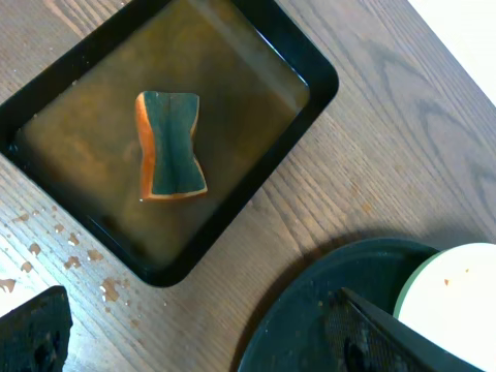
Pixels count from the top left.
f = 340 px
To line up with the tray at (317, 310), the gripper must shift right.
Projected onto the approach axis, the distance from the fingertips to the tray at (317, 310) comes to 18 centimetres.
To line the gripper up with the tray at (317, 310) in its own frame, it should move 12 centimetres right and 19 centimetres down.
